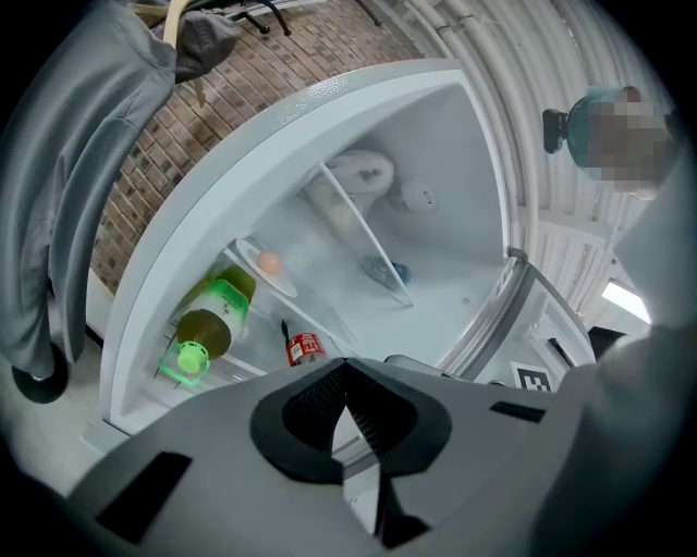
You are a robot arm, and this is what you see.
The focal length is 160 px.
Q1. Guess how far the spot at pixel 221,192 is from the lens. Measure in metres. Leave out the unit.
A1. 0.085

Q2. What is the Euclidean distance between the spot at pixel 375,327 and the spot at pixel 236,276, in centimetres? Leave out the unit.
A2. 38.3

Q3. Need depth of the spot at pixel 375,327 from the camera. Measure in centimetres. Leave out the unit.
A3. 46.0

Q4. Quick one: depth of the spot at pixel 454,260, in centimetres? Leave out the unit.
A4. 43.0

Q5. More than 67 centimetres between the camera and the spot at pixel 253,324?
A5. No.

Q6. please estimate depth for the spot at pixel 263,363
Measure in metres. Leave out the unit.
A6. 0.526

